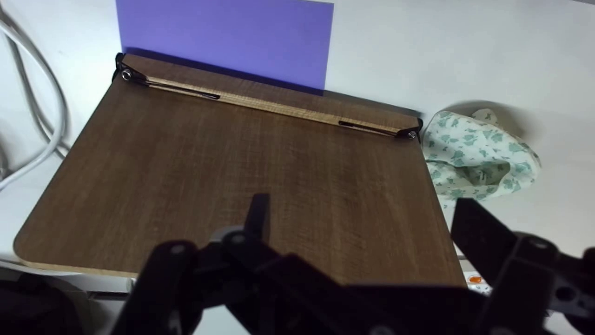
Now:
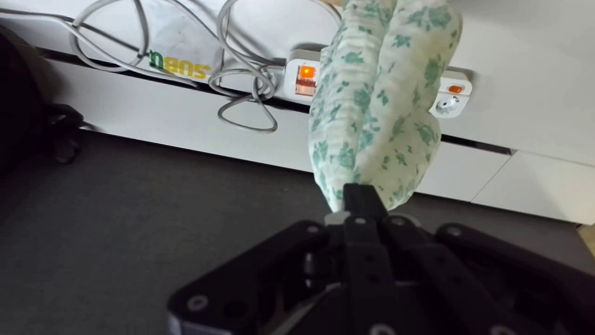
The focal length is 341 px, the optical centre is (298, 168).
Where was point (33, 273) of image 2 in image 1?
out of view
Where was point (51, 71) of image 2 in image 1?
[99, 310]
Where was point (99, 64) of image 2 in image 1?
hidden
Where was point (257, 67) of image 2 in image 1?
hidden
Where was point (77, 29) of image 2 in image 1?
hidden
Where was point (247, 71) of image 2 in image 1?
hidden
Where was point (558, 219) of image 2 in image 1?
out of view
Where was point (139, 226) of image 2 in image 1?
out of view
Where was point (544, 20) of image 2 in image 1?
[555, 213]
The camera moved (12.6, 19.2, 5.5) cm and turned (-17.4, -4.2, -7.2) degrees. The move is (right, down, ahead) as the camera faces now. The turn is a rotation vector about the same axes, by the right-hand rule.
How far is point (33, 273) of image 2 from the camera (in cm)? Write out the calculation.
Same point in image 1: out of view, so can't triangulate
Depth ≈ 54.0 cm
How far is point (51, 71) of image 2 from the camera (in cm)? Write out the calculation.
Same point in image 1: (99, 310)
Lens distortion: small
Corrected for the turn = (99, 310) rotated by (17.4, 4.2, 7.2) degrees = (134, 175)
Disparity in y = 175 - 71 = 104 px
Pixels from centre = 175 - 168 = 7 px
Depth = (focal length * move down - pixels from centre * move ahead) / disparity = (341 * 19.2 - 7 * 5.5) / 104 = (6547.2 - 38.5) / 104 = 6508.7 / 104 = 62.6 cm
